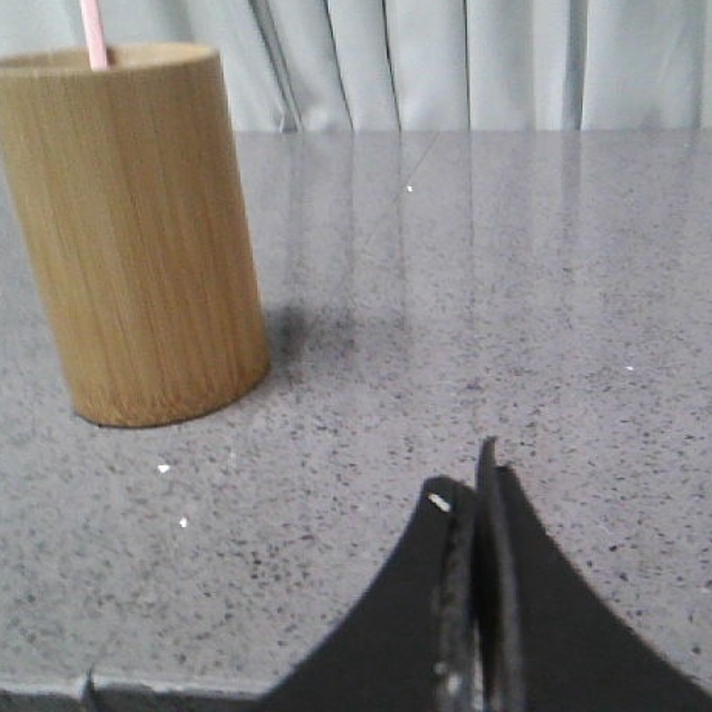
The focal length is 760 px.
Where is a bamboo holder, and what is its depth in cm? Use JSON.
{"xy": [120, 168], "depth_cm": 25.4}
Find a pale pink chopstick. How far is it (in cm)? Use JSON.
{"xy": [90, 34], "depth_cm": 29.5}
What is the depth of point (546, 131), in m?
0.74
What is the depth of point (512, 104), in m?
0.74
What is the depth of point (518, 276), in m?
0.42
